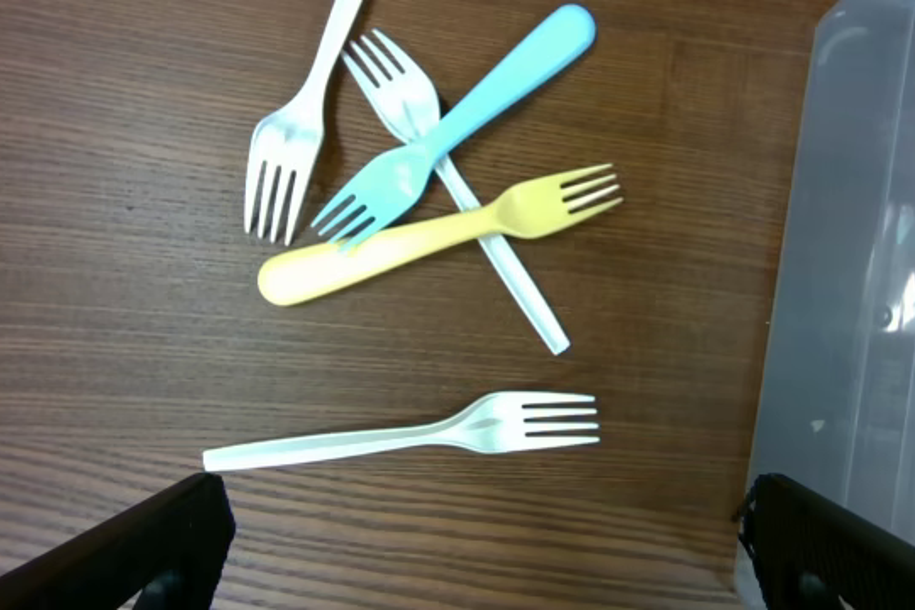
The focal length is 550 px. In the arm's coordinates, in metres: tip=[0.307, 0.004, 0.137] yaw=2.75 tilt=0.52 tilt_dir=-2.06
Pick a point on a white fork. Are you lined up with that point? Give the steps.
White fork: at (495, 426)
Spot straight below the gripper: (471, 404)
Error right in the image ≈ 0.011 m
Error up in the image ≈ -0.010 m
Image right, in the arm's axes = (cos(yaw), sin(yaw)) = (cos(2.75), sin(2.75)) = (-0.924, 0.382)
Image up, in the arm's axes = (-sin(yaw), cos(yaw)) = (-0.382, -0.924)
Move = error right * image right + error up * image up = 0.011 * (-0.924, 0.382) + (-0.010) * (-0.382, -0.924) = (-0.006, 0.013) m
Goal = tip + move = (0.307, 0.004) + (-0.006, 0.013) = (0.301, 0.017) m
Distance to move = sqrt((-0.006)^2 + 0.013^2) = 0.014 m
Lined up (within 0.02 m)? 0.014 < 0.02, so yes
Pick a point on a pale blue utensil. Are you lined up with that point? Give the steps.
Pale blue utensil: at (382, 194)
Spot straight below the gripper: (471, 404)
Error right in the image ≈ -0.038 m
Error up in the image ≈ 0.088 m
Image right, in the arm's axes = (cos(yaw), sin(yaw)) = (cos(2.75), sin(2.75)) = (-0.924, 0.382)
Image up, in the arm's axes = (-sin(yaw), cos(yaw)) = (-0.382, -0.924)
Move = error right * image right + error up * image up = -0.038 * (-0.924, 0.382) + 0.088 * (-0.382, -0.924) = (0.001, -0.096) m
Goal = tip + move = (0.307, 0.004) + (0.001, -0.096) = (0.308, -0.092) m
Distance to move = sqrt(0.001^2 + (-0.096)^2) = 0.096 m
Lined up (within 0.02 m)? 0.096 >= 0.02, so no
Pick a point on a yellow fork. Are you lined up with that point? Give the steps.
Yellow fork: at (310, 271)
Spot straight below the gripper: (471, 404)
Error right in the image ≈ -0.070 m
Error up in the image ≈ 0.056 m
Image right, in the arm's axes = (cos(yaw), sin(yaw)) = (cos(2.75), sin(2.75)) = (-0.924, 0.382)
Image up, in the arm's axes = (-sin(yaw), cos(yaw)) = (-0.382, -0.924)
Move = error right * image right + error up * image up = -0.070 * (-0.924, 0.382) + 0.056 * (-0.382, -0.924) = (0.043, -0.078) m
Goal = tip + move = (0.307, 0.004) + (0.043, -0.078) = (0.350, -0.074) m
Distance to move = sqrt(0.043^2 + (-0.078)^2) = 0.089 m
Lined up (within 0.02 m)? 0.089 >= 0.02, so no
